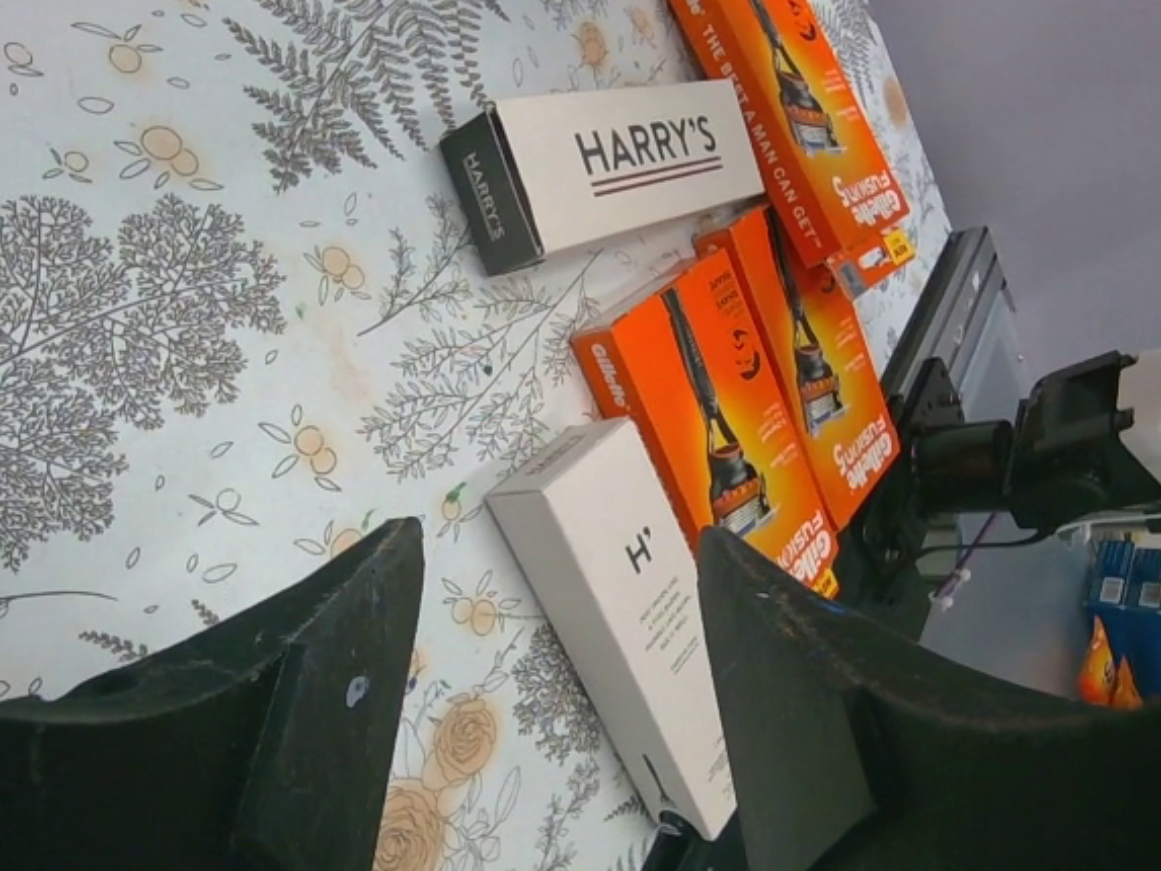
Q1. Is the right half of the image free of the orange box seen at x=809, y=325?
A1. no

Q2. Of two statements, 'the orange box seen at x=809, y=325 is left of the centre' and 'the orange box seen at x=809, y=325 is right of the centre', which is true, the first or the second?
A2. the second

